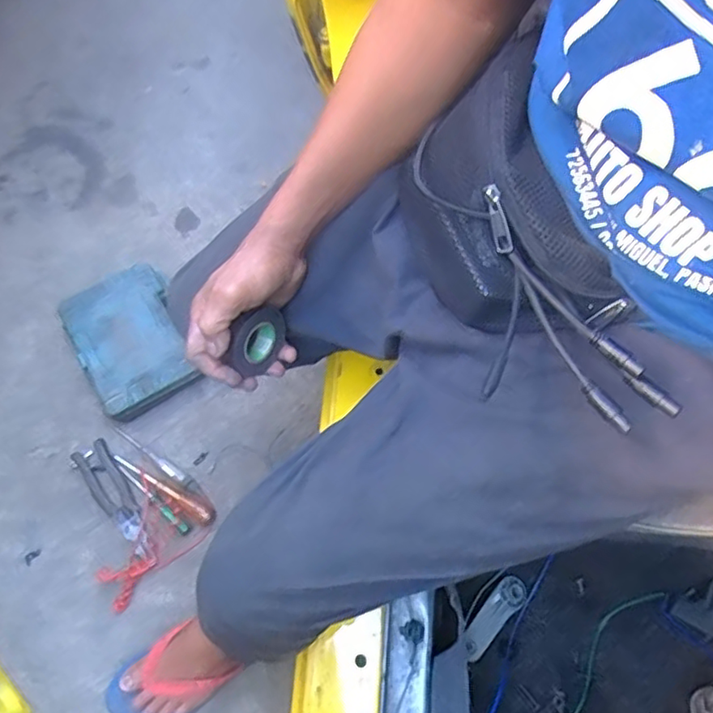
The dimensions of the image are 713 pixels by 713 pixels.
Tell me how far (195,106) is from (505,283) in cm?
103.8

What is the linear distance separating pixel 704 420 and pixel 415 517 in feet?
0.62

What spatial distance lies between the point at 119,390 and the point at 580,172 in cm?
79.0

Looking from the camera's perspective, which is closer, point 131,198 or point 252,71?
point 131,198

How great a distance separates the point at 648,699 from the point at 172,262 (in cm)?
96.1

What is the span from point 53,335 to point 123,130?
452mm

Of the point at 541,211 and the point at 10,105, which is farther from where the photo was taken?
the point at 10,105

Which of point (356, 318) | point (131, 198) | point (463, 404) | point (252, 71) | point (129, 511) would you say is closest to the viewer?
point (463, 404)

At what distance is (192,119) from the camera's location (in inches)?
47.56

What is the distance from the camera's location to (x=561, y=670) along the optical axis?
63.1cm

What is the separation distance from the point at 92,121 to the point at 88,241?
0.942 ft

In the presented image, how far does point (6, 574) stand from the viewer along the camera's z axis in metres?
0.89

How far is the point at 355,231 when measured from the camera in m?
0.51

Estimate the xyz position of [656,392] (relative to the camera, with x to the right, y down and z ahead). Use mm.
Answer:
(165, 20, 330)

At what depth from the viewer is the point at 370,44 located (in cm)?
42.1

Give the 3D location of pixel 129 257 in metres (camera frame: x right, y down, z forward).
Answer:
(-0.418, -0.182, 1.100)

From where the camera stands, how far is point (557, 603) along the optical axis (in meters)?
0.66

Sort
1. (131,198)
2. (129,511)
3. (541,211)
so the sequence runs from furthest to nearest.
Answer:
1. (131,198)
2. (129,511)
3. (541,211)

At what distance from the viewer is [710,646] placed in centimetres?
61.0

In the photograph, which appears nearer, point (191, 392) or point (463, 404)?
point (463, 404)

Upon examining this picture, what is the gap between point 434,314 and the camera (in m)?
0.46

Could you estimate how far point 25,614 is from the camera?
0.87 m

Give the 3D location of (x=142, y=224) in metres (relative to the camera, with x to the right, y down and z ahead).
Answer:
(-0.403, -0.247, 1.124)
